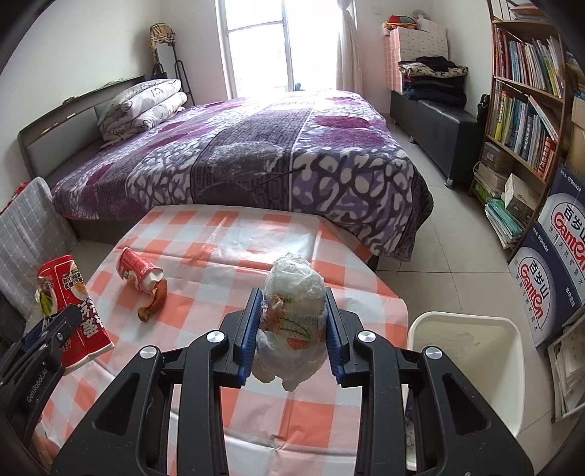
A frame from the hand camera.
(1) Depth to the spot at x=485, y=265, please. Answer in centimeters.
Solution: 60 cm
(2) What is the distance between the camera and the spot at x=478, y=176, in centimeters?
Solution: 79 cm
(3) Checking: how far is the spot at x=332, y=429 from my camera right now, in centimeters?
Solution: 18 cm
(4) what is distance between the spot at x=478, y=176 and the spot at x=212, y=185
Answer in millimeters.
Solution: 1151 mm
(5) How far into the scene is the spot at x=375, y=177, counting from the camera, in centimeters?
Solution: 44 cm
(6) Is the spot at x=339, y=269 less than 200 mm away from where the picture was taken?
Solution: no
